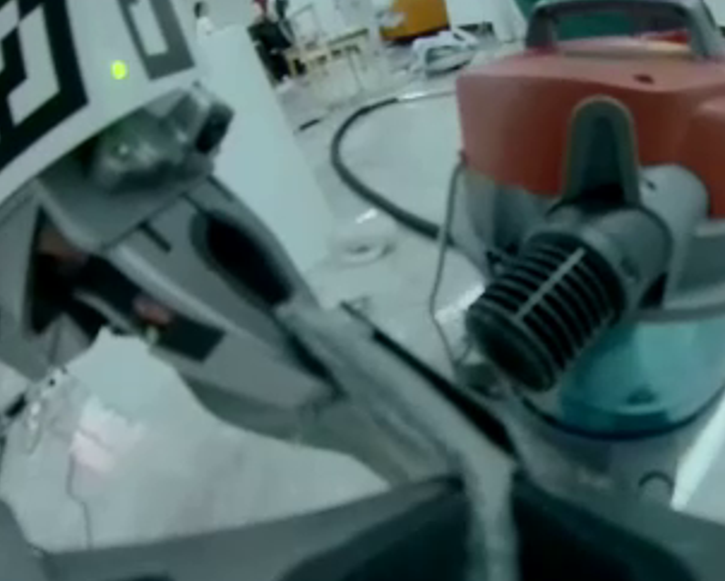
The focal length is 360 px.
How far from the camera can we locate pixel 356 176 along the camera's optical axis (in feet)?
4.471

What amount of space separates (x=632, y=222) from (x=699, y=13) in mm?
146

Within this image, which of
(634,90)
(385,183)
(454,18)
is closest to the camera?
(634,90)

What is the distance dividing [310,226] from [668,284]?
91.8 centimetres

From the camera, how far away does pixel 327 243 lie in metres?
1.038

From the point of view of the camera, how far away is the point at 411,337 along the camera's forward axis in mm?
682

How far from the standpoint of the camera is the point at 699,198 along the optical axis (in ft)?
0.405

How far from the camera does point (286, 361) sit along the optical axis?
0.476 feet

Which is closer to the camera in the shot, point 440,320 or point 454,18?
point 440,320

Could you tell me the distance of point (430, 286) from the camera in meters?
0.759

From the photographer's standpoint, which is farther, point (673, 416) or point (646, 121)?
point (673, 416)

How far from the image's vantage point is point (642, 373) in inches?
8.42

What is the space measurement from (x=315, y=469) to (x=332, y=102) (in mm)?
2771

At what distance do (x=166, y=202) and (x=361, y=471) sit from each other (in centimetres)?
48.6

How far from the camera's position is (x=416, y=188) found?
1.095m

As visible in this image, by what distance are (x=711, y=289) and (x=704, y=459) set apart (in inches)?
13.54

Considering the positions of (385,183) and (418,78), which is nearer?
(385,183)

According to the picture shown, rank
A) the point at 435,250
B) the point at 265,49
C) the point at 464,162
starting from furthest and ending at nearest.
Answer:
the point at 265,49 → the point at 435,250 → the point at 464,162

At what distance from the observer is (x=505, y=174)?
0.642 ft

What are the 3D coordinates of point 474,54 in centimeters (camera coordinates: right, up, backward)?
(64.1, 160.4, -210.6)

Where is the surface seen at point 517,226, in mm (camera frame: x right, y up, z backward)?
(93, 41, -206)

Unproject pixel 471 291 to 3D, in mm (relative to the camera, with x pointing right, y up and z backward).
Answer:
(211, -2, -688)

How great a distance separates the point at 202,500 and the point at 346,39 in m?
2.539
